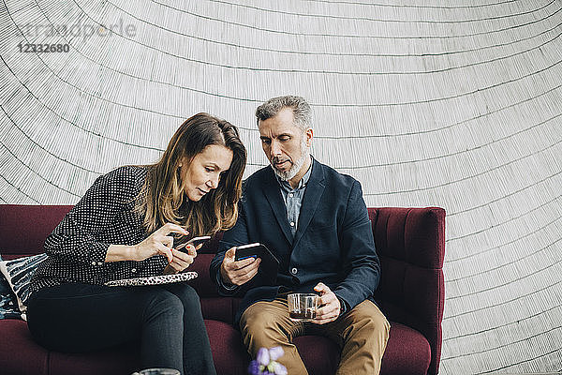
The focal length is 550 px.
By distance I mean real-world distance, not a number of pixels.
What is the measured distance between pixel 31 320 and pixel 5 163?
118 cm

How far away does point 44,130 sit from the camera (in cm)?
267

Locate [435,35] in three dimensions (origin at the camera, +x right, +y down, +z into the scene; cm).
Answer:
(86, -85, 309)

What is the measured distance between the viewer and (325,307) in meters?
1.79

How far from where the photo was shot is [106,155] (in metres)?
2.71

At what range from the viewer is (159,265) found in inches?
76.0

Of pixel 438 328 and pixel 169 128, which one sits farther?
pixel 169 128

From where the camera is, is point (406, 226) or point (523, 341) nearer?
point (406, 226)

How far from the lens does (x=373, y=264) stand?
2090 mm

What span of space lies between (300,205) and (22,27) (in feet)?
5.40

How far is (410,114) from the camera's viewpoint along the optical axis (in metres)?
3.00

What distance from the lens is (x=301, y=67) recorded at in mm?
2951

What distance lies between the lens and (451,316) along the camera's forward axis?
289 centimetres

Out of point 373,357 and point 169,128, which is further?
point 169,128

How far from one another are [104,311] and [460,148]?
2086 millimetres

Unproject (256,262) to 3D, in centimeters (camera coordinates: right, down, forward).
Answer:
(-9, 27, 200)

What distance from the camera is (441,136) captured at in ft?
9.83

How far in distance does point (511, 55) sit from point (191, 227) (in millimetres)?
2114

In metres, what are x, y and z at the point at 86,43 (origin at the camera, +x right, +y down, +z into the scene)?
(-0.97, -0.72, 2.76)

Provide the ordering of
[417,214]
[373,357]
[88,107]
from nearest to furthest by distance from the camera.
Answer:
[373,357]
[417,214]
[88,107]

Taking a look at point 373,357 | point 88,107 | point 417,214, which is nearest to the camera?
point 373,357

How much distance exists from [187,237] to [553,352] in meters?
2.07

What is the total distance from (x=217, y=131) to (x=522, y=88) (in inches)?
76.0
